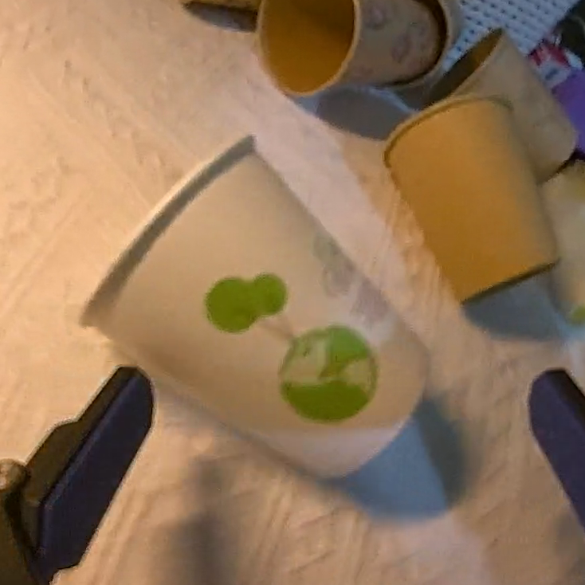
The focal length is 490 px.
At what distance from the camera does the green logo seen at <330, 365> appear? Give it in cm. 11.4 cm
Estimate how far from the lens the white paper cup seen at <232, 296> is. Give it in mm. 106 mm
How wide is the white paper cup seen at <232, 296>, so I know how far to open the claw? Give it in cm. 5.4 cm
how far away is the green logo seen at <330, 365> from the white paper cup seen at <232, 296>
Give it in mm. 29 mm
